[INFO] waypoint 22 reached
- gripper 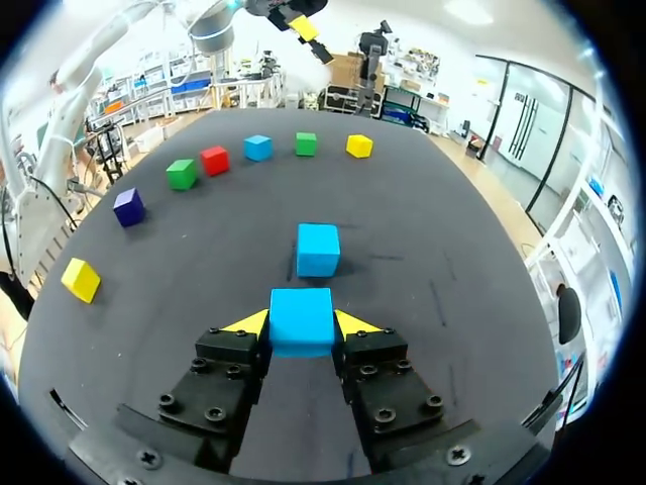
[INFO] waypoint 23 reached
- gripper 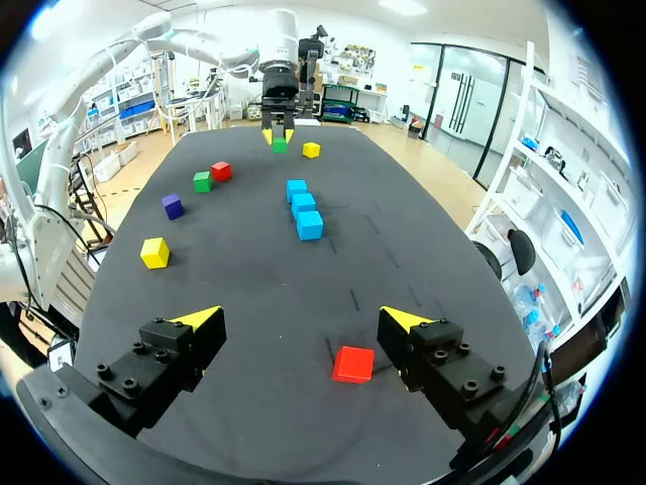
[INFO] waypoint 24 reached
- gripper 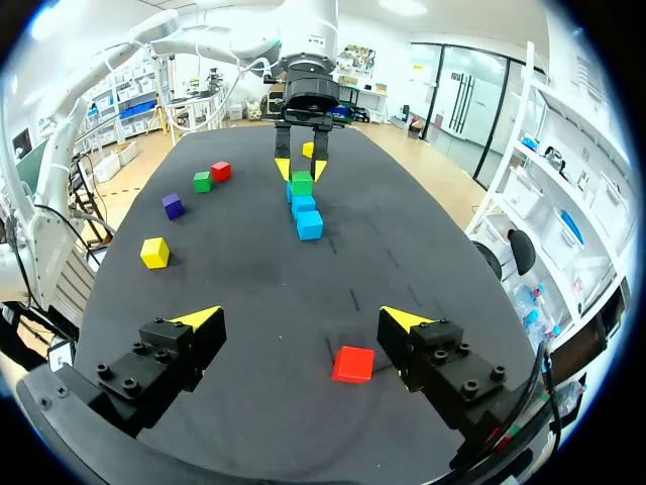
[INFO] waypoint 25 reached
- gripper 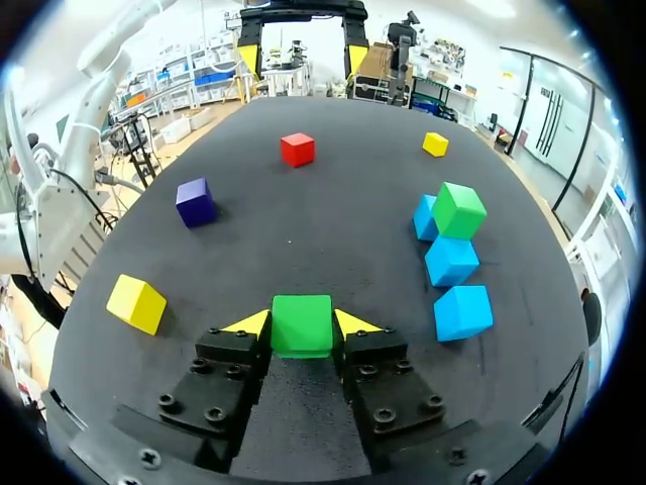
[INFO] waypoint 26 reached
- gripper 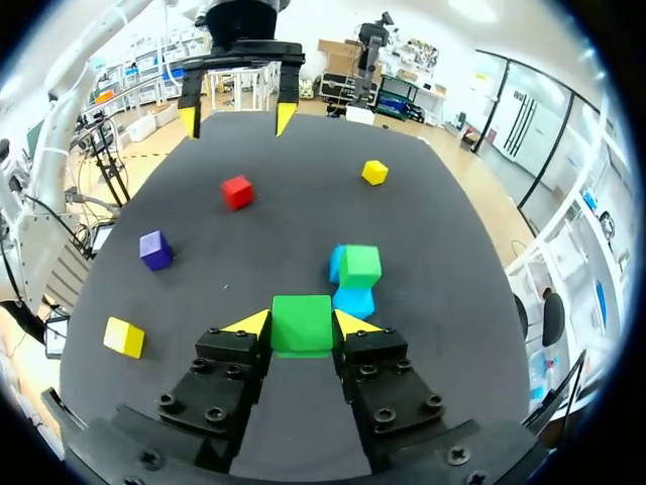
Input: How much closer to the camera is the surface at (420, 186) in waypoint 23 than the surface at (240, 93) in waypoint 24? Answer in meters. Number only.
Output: 2.76
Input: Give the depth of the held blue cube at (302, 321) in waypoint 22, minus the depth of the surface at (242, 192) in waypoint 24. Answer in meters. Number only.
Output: -0.29
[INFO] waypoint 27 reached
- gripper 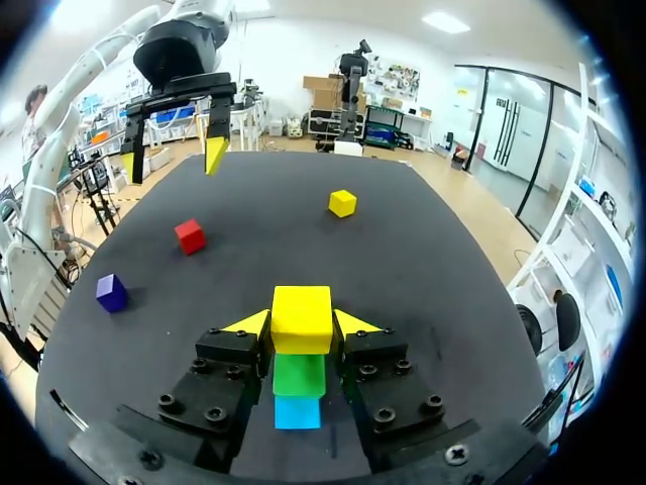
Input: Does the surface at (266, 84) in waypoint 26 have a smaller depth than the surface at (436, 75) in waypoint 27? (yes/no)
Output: Yes.
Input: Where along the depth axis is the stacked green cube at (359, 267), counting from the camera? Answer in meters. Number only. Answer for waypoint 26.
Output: 0.17
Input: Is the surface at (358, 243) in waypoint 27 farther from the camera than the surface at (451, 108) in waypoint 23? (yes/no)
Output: No.
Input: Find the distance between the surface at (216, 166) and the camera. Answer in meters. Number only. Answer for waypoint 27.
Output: 0.18
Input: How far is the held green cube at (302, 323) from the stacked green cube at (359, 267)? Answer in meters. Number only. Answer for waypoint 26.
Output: 0.09
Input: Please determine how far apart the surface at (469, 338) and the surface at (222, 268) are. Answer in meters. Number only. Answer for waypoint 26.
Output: 0.31
